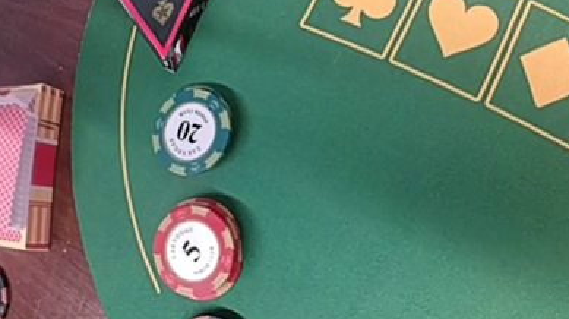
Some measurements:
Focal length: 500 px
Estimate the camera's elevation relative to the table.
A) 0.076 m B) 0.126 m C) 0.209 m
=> C)
